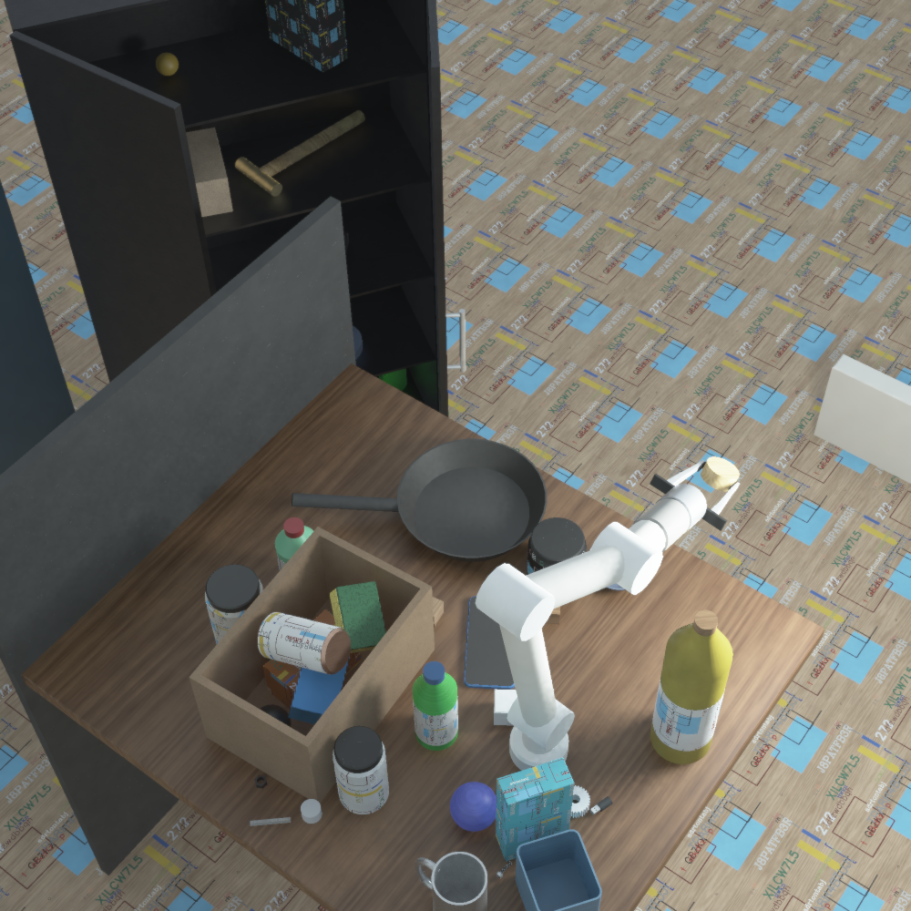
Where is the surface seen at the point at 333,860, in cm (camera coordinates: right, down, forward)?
(-16.7, 55.5, 203.5)

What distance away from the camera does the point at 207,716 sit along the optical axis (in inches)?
82.37

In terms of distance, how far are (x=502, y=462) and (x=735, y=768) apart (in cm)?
88.8

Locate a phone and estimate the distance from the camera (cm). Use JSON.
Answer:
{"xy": [486, 652], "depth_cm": 223.1}

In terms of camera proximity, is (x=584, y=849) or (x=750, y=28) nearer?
(x=584, y=849)

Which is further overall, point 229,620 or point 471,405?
point 471,405

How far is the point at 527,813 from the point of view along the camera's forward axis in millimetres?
1935

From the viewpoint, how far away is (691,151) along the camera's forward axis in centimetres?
407.2

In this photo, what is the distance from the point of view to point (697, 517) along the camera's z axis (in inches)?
77.83

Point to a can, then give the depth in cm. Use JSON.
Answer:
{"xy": [303, 642], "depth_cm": 204.1}

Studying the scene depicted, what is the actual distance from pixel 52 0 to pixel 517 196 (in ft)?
5.874

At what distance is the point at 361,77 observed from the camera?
2643mm

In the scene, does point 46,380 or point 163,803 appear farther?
point 46,380

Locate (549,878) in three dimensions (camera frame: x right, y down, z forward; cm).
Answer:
(12.8, 57.3, 201.1)

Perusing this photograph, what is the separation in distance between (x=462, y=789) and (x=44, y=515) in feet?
2.291

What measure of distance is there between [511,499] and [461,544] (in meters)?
0.121

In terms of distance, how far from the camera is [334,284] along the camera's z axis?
2.444 meters

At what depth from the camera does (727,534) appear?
3256 mm

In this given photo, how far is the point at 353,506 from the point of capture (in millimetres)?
2354
